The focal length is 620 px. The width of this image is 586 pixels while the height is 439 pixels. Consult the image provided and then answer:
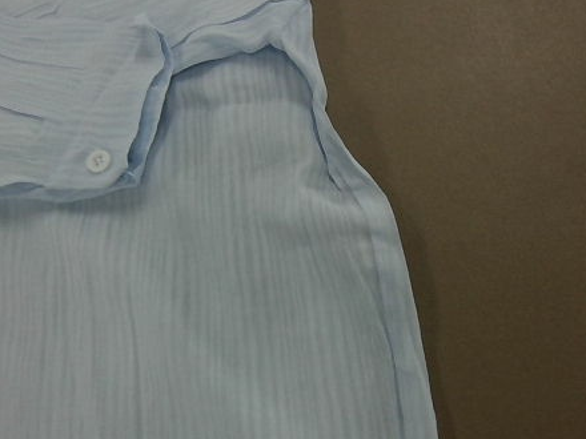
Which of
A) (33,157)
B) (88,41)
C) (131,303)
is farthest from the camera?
(88,41)

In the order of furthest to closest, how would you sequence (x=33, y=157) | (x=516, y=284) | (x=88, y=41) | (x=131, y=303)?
(x=88, y=41) > (x=33, y=157) > (x=131, y=303) > (x=516, y=284)

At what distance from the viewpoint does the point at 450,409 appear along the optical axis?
248 mm

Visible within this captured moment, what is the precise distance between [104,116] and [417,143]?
16.5cm

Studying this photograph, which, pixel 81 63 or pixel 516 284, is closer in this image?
pixel 516 284

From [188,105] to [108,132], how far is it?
0.04 metres

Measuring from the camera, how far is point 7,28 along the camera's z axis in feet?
1.23

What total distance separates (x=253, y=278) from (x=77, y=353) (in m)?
0.09

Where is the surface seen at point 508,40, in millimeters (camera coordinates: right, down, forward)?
(106, -88, 299)

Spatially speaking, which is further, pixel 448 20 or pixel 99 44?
pixel 99 44

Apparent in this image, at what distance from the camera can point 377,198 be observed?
281 millimetres

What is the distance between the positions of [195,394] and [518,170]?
0.578ft

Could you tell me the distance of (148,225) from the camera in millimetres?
307

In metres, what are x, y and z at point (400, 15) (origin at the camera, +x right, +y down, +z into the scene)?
(0.056, -0.106, 0.319)

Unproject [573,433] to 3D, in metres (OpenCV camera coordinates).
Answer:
(0.109, 0.083, 0.234)

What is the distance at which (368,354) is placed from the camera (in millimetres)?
262

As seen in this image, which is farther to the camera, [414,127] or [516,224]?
[414,127]

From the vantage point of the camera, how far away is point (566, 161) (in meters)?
0.27

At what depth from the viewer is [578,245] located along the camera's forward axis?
0.847 feet

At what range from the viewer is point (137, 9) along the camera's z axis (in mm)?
359

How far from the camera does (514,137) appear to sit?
28.2cm

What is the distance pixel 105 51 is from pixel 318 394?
22.2cm

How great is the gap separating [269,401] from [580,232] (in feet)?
0.50
